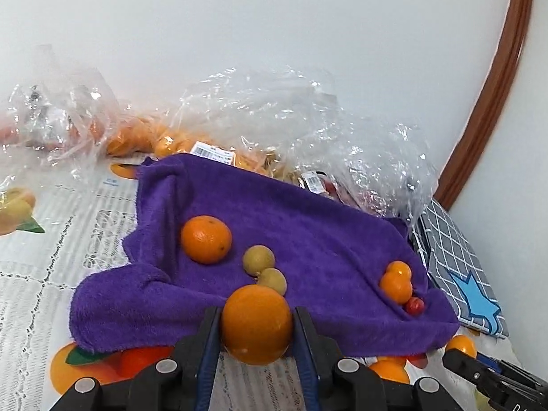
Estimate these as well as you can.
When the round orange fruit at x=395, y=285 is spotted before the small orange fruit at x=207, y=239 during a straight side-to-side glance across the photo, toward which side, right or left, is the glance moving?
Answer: left
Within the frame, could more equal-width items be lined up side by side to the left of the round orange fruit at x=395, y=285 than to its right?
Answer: yes
